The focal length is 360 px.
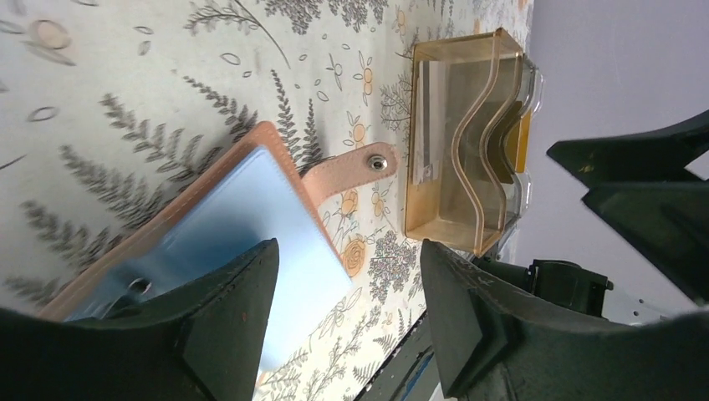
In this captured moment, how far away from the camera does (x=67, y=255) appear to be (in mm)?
107

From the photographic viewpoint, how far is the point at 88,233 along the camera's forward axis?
11.0cm

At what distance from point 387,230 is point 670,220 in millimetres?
168

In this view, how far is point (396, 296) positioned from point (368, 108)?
16.3cm

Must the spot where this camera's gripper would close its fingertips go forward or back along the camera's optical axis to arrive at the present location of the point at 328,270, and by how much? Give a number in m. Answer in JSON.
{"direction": "forward", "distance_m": 0.038}

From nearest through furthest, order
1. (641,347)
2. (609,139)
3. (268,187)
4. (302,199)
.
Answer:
(641,347) → (268,187) → (302,199) → (609,139)

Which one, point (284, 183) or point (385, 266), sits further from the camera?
point (385, 266)

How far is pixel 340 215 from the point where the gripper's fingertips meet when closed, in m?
0.07

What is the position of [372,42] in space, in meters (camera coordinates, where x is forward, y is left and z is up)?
(0.227, -0.010, 0.103)

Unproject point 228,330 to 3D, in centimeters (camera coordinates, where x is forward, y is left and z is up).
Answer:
(9.2, 3.3, -3.2)

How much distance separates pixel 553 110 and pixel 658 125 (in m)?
0.16

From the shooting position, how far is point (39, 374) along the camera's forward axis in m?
0.04

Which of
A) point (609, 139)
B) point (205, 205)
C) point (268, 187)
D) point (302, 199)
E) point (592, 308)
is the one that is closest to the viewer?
point (205, 205)

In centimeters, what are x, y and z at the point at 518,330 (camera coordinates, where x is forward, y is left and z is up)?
(6.4, -2.9, -2.2)

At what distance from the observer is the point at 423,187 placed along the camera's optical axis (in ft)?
1.03

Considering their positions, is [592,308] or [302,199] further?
[592,308]

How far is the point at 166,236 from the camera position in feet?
0.40

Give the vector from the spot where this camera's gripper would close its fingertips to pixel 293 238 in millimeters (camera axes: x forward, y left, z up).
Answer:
(16, 27, 3)

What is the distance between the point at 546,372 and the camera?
2.16 inches

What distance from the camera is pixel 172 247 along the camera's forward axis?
0.12 metres

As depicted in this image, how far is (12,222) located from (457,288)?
121 mm

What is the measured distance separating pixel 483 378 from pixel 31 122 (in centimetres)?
13.3

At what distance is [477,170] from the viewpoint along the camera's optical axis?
32.8 cm

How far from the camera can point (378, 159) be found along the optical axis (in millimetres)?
181

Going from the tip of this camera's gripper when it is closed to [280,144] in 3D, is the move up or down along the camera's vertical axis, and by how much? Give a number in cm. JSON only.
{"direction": "up", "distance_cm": 4.5}

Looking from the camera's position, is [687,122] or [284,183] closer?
[284,183]

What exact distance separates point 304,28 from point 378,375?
0.27 m
